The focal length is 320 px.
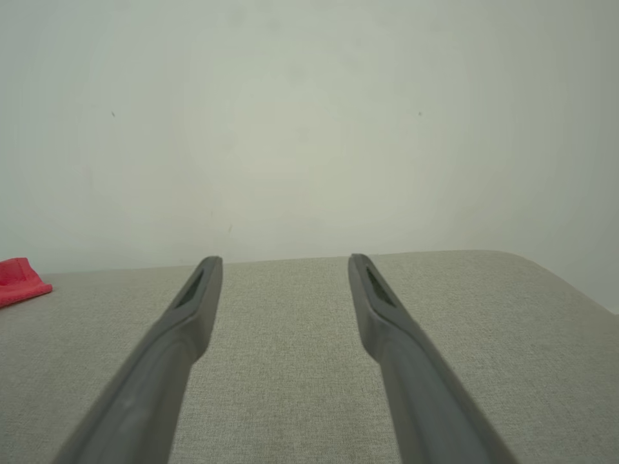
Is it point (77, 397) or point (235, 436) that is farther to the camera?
point (77, 397)

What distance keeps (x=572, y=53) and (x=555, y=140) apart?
0.476 feet

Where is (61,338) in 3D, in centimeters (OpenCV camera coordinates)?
(-26.9, 11.5, 31.9)

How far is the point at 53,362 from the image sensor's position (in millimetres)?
285

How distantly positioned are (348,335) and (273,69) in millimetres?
486

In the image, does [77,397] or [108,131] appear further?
[108,131]

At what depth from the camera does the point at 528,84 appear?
1.923 ft

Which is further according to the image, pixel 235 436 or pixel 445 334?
pixel 445 334

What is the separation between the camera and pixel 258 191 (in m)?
0.641

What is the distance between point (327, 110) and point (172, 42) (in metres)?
0.297

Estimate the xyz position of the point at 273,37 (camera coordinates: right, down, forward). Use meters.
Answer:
(-0.063, -0.335, 0.565)

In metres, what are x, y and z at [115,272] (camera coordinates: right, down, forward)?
(-0.309, 0.065, 0.485)

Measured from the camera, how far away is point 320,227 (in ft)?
2.176

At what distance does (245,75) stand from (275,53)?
6.3 centimetres

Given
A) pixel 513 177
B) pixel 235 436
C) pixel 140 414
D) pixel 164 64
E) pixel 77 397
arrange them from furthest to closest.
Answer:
pixel 513 177
pixel 164 64
pixel 77 397
pixel 235 436
pixel 140 414

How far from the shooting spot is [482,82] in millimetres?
587

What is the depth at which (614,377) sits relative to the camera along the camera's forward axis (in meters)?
0.255

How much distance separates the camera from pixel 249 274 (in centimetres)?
45.3

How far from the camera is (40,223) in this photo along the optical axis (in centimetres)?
65.5

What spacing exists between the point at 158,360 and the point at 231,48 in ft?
2.024

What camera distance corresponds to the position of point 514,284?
40.3cm

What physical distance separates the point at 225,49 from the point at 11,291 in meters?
0.506

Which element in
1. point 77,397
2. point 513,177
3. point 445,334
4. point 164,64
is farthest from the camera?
point 513,177
